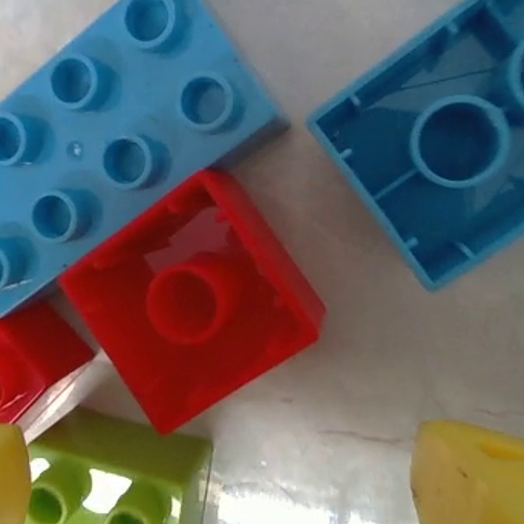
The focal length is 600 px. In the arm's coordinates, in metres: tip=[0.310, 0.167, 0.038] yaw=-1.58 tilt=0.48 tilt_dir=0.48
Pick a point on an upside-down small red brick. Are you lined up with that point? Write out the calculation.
Upside-down small red brick: at (190, 298)
Where the gripper would land: (250, 399)
Offset right in the picture ≈ -0.006 m
Offset up in the picture ≈ 0.024 m
Picture right, in the arm's axes = (cos(yaw), sin(yaw)) = (cos(-1.58), sin(-1.58)) = (-0.009, -1.000)
Picture up, in the arm's axes = (-sin(yaw), cos(yaw)) = (1.000, -0.009)
Move = offset right * picture right + offset up * picture up = -0.006 * (-0.009, -1.000) + 0.024 * (1.000, -0.009) = (0.024, 0.006) m
New position = tip + move = (0.310, 0.167) + (0.024, 0.006) = (0.334, 0.173) m
Length of the move = sqrt(0.024^2 + 0.006^2) = 0.025 m
Lined up (within 0.02 m)? 0.025 >= 0.02, so no
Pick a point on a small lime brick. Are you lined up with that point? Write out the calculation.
Small lime brick: at (109, 509)
Where the gripper would land: (250, 399)
Offset right in the picture ≈ -0.022 m
Offset up in the picture ≈ -0.015 m
Picture right, in the arm's axes = (cos(yaw), sin(yaw)) = (cos(-1.58), sin(-1.58)) = (-0.009, -1.000)
Picture up, in the arm's axes = (-sin(yaw), cos(yaw)) = (1.000, -0.009)
Move = offset right * picture right + offset up * picture up = -0.022 * (-0.009, -1.000) + (-0.015) * (1.000, -0.009) = (-0.015, 0.022) m
New position = tip + move = (0.310, 0.167) + (-0.015, 0.022) = (0.295, 0.189) m
Length of the move = sqrt((-0.015)^2 + 0.022^2) = 0.027 m
Lined up (within 0.02 m)? 0.027 >= 0.02, so no
